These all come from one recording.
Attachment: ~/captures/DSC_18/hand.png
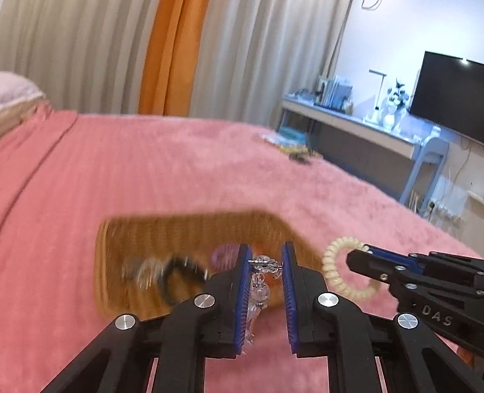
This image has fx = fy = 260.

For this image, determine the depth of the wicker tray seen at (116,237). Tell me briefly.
Looks like 0.34 m.
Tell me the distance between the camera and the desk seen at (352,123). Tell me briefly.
Roughly 1.54 m.
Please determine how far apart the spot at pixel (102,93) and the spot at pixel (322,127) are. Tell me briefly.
About 2.00 m apart.
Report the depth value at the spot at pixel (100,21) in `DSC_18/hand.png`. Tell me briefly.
Roughly 1.34 m.
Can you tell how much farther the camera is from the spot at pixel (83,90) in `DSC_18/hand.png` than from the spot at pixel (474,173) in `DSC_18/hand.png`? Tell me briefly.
0.34 m behind.
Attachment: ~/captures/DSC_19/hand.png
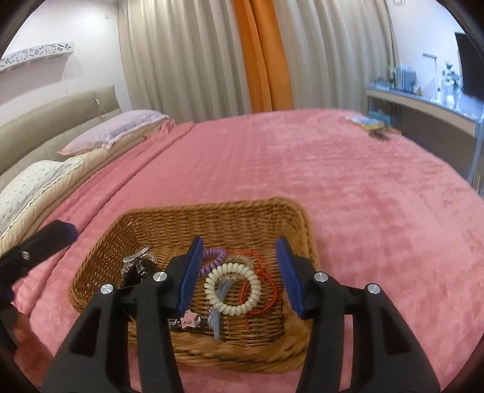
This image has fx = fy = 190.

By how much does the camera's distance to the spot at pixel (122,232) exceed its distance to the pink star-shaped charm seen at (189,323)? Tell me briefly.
0.11 m behind.
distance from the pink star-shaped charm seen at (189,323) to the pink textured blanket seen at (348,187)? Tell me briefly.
Close to 0.34 m.
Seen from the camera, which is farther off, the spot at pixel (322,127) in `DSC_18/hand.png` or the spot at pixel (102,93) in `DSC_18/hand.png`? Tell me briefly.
The more distant is the spot at pixel (322,127) in `DSC_18/hand.png`.
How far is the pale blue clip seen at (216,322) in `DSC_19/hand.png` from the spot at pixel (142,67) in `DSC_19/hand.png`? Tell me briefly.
Close to 2.36 m.
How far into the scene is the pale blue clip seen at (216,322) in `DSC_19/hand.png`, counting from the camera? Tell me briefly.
It's 0.15 m away.
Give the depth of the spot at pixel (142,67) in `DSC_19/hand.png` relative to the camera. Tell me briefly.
About 1.52 m.
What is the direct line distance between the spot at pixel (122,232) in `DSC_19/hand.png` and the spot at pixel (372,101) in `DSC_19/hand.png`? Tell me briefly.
Just about 2.26 m.
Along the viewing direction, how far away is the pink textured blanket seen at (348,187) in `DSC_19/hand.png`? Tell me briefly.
0.32 m.
